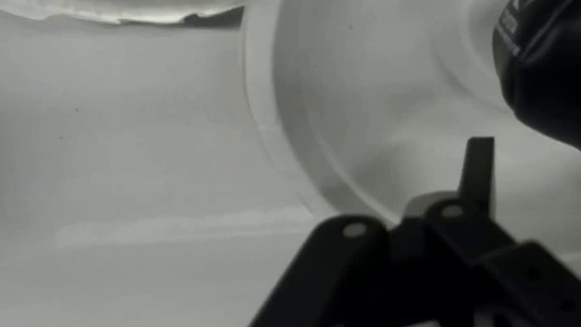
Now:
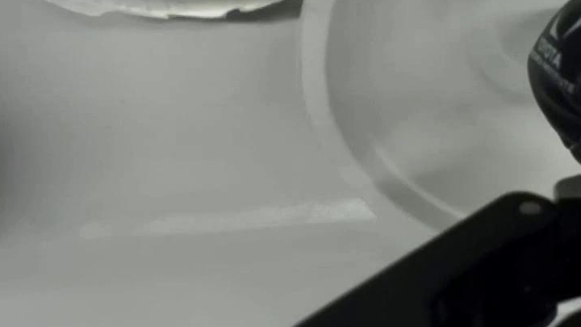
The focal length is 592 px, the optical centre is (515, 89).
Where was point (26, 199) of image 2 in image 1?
out of view
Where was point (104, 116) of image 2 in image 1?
[56, 127]
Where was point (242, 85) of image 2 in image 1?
[205, 94]
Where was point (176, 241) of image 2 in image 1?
[137, 258]
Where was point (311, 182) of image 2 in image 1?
[282, 197]
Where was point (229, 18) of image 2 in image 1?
[188, 23]
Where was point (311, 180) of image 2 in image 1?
[282, 195]
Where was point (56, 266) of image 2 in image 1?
[9, 285]
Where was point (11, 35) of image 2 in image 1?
out of view
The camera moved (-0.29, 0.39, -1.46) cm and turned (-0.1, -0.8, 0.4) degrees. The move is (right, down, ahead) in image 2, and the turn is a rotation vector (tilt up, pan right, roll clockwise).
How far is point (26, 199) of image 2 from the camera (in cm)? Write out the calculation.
Same point in image 1: out of view, so can't triangulate
Depth ≈ 26.4 cm
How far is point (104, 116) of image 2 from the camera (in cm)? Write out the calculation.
Same point in image 1: (56, 127)
Lens distortion: small
With the camera's turn undone = (56, 127) rotated by (0.1, 0.8, -0.4) degrees = (69, 129)
Shift in x = 69 - 104 = -35 px
Pixels from centre = 69 - 515 = -446 px
Depth = (focal length * move right - pixels from centre * move ahead) / shift = (592 * (-0.29) - (-446) * (-1.46)) / (-35) = (-171.68 - 651.16) / (-35) = -822.84 / (-35) = 23.5 cm
